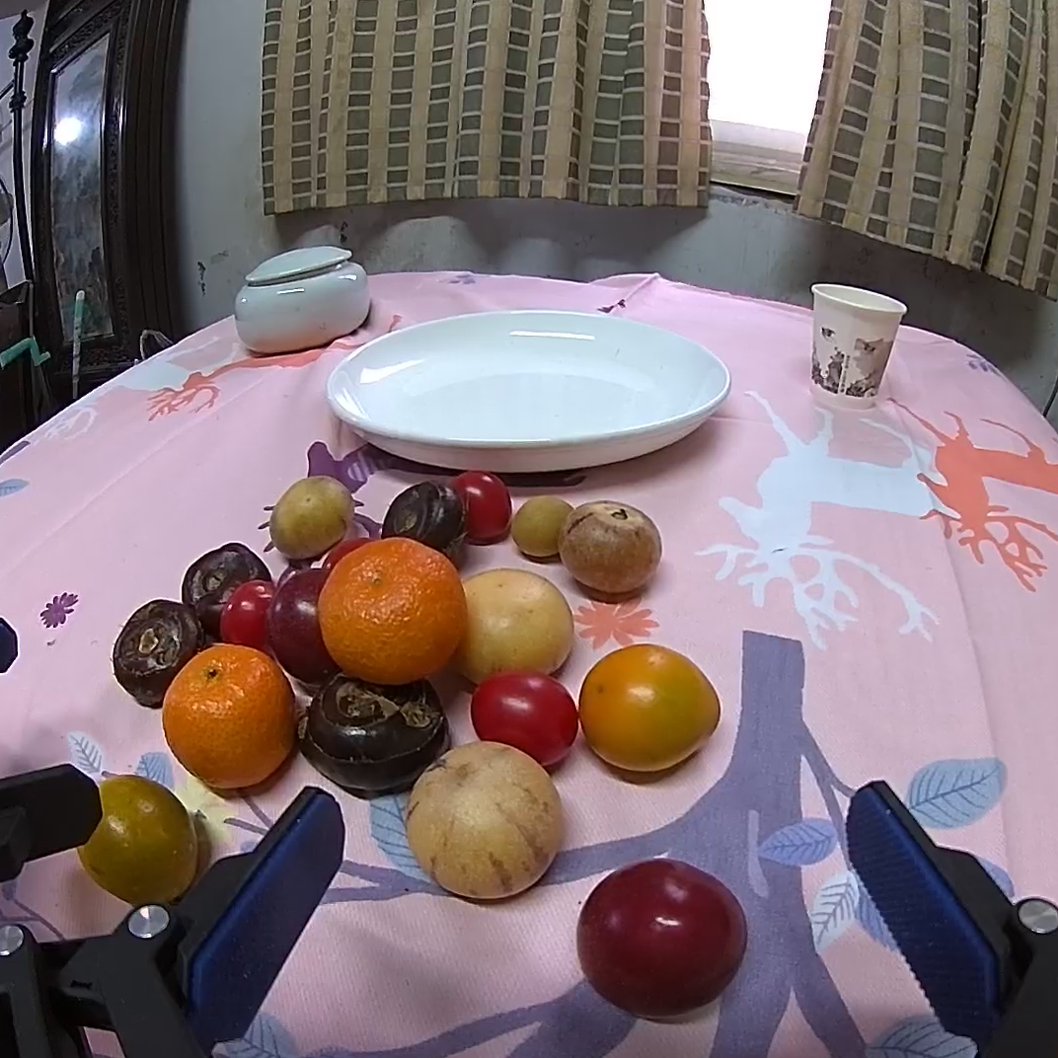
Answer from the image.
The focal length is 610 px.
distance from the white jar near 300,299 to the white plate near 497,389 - 0.244 metres
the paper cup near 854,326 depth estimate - 0.360 metres
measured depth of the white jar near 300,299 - 0.445 metres
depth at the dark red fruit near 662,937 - 0.116 metres
